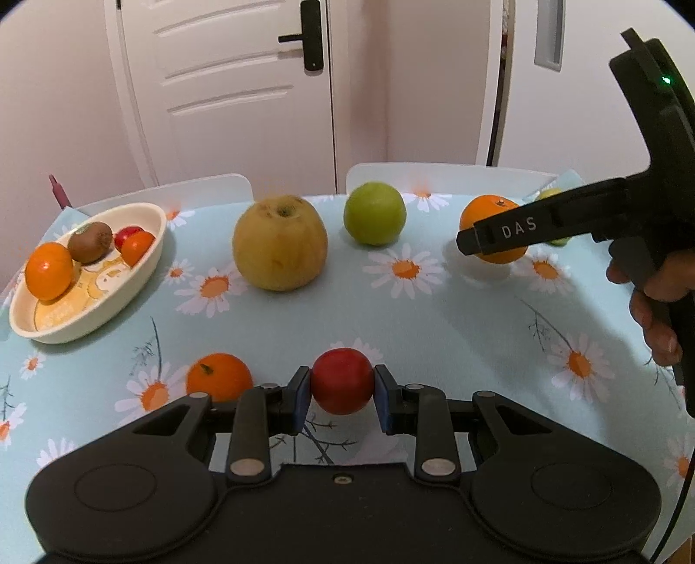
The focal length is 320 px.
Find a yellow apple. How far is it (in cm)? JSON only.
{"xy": [281, 239], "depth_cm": 20.5}
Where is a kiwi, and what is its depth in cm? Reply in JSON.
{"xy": [90, 241], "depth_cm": 25.6}
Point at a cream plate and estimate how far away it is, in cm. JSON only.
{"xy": [68, 310], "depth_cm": 22.4}
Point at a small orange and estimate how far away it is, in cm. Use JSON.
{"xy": [218, 375], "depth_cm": 15.6}
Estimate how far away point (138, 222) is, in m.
0.301
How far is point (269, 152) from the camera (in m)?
1.114
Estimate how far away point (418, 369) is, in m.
0.188
